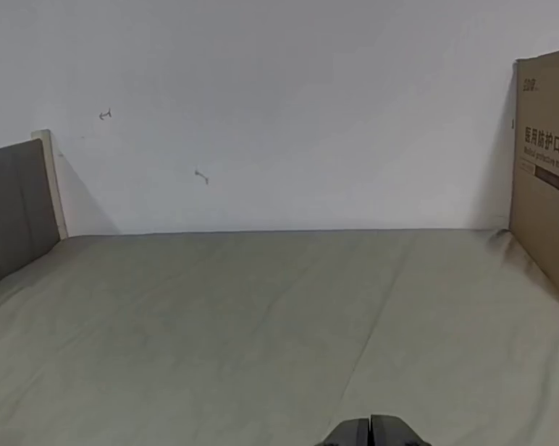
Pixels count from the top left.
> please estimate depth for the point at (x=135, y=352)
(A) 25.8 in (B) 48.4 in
(A)
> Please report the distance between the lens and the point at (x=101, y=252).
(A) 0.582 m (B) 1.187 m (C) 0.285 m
(B)
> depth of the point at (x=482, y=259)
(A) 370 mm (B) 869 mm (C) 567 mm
(B)
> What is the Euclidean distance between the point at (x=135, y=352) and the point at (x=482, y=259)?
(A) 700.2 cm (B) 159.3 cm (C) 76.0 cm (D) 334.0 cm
(C)
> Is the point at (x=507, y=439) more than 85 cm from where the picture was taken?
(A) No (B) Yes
(A)
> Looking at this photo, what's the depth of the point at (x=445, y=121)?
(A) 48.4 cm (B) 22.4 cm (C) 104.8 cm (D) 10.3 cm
(C)
